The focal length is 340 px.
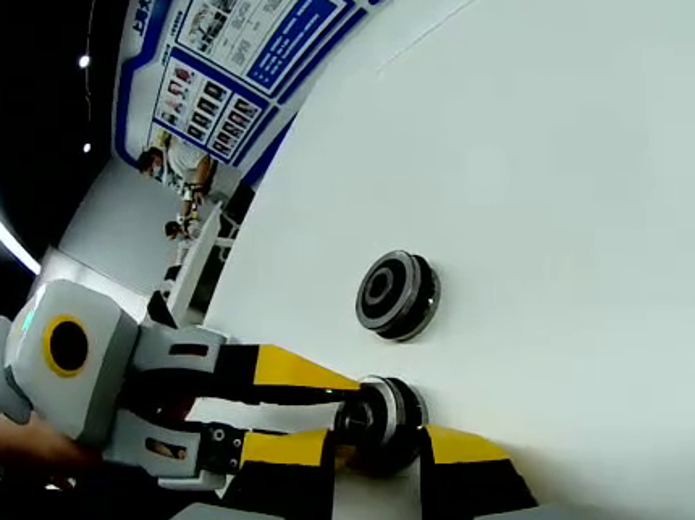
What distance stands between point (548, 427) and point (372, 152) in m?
0.28

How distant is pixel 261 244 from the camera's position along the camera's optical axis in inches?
20.23

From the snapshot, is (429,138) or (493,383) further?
(429,138)

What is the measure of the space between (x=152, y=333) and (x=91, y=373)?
47 mm

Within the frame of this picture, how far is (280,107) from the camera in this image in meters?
2.69

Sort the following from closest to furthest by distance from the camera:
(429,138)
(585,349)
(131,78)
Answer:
(585,349) < (429,138) < (131,78)

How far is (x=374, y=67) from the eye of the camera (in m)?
0.50

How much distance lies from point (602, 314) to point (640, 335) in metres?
0.02

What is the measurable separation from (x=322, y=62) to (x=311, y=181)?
223.6cm

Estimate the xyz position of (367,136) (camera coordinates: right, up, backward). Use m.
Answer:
(0.020, 0.133, -0.350)

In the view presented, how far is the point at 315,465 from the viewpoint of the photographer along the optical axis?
3.20 inches

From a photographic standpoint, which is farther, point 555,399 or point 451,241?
point 451,241

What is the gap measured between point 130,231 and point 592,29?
4668 millimetres

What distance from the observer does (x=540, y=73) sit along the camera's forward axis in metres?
0.16

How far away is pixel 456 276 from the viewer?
155mm

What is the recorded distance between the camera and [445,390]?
5.08 inches

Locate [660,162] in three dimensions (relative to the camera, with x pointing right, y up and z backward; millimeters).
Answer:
(116, 39, -84)

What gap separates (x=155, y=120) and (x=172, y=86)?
60.9 centimetres

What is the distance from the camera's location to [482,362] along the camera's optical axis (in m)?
0.12

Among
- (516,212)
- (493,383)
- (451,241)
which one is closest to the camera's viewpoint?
(493,383)

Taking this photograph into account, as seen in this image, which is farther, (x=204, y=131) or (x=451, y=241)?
(x=204, y=131)

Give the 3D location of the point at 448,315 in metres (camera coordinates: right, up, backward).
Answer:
(0.045, -0.025, -0.147)

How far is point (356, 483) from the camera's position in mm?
140
